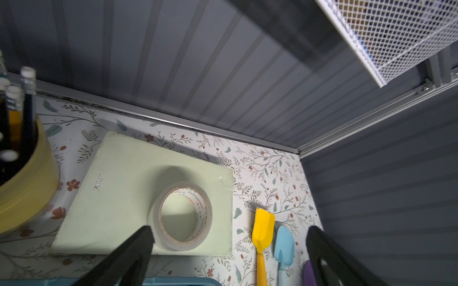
The TCP must translate sideways to align with the yellow shovel, by 3.8 inches right.
For the fingertips to be even with the yellow shovel, the arm must advance 9.3 inches.
From the fingertips, the distance to the tape roll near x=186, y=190 comes to 8.1 inches.
